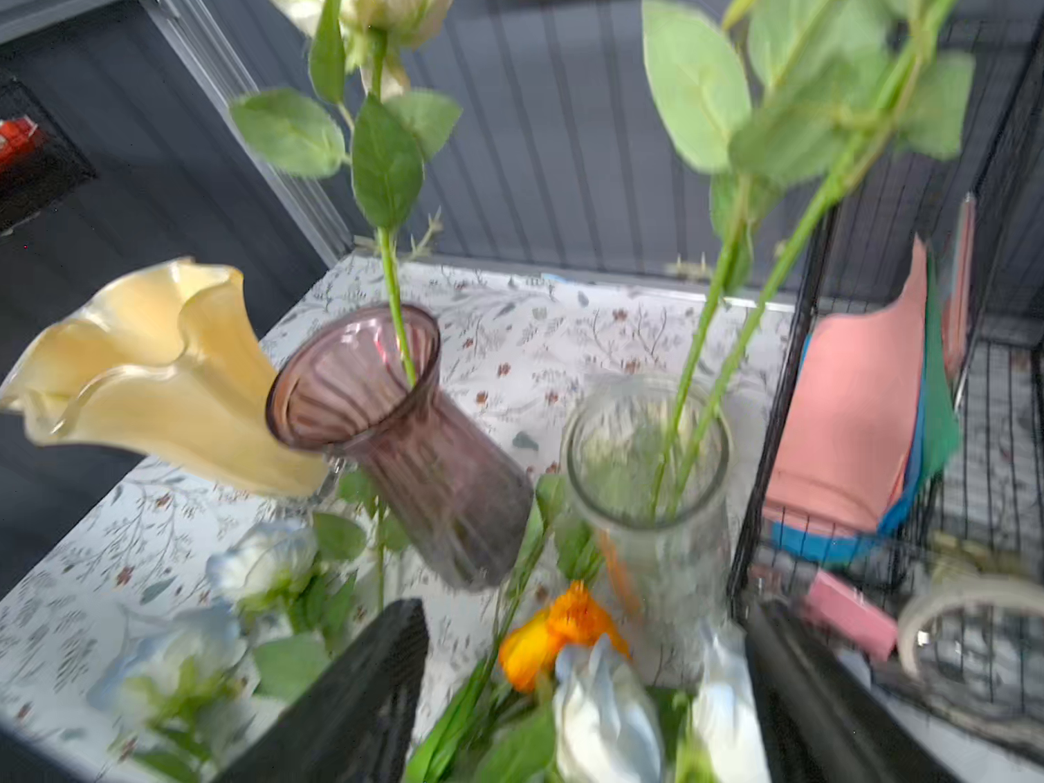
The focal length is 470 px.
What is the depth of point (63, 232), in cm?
51.4
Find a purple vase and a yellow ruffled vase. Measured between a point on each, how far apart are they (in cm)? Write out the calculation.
Purple vase: at (344, 407), depth ≈ 27.9 cm
Yellow ruffled vase: at (151, 372), depth ≈ 27.6 cm
Gap across the image ≈ 11.5 cm
Depth gap = 27.9 − 27.6 = 0.3 cm
Total distance = √(gap across the image² + depth gap²) = √(11.5² + 0.3²) = 11.5 cm
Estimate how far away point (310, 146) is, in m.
0.23
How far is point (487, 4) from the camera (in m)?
0.44
